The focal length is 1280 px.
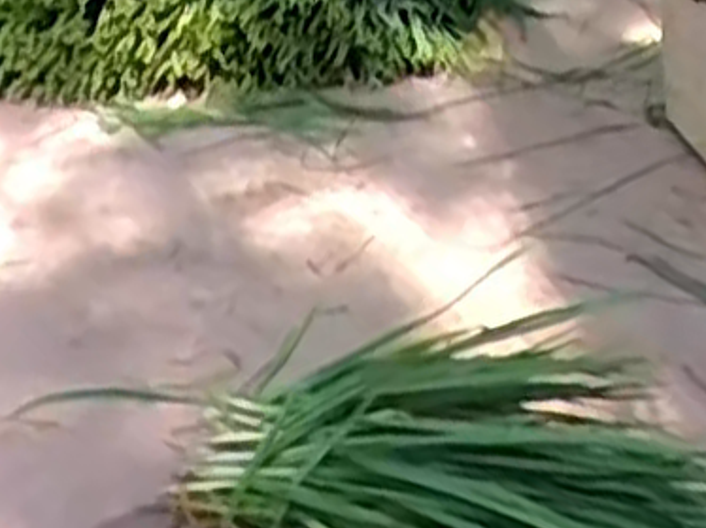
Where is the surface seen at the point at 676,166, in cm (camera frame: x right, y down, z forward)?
(37.8, -11.4, 146.6)

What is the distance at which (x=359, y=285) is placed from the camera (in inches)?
52.77

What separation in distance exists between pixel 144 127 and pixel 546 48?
0.556 m

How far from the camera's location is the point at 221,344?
51.43 inches

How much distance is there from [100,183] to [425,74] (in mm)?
446

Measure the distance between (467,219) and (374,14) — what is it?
0.367 metres

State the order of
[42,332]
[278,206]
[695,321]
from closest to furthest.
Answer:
[695,321], [42,332], [278,206]

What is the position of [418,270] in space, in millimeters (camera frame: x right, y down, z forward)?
(74, 7, 1448)

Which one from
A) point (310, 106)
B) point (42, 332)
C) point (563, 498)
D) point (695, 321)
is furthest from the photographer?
point (310, 106)

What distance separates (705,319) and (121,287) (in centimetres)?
61.5

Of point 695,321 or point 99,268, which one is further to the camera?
point 99,268

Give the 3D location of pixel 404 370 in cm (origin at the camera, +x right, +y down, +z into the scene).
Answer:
(3.4, 7.0, 84.4)

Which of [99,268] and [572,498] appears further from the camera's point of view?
[99,268]

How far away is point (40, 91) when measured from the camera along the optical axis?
175.0cm

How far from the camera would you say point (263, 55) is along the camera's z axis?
1.690m

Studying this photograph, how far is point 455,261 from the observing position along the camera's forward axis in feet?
4.685

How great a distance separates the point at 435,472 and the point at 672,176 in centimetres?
81.6

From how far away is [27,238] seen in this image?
1.492 m

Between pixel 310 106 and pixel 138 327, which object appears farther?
pixel 310 106

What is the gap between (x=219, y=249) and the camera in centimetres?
148.8

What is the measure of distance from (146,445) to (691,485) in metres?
0.525

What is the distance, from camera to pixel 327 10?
165.5 centimetres

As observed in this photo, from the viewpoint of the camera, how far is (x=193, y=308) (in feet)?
4.458
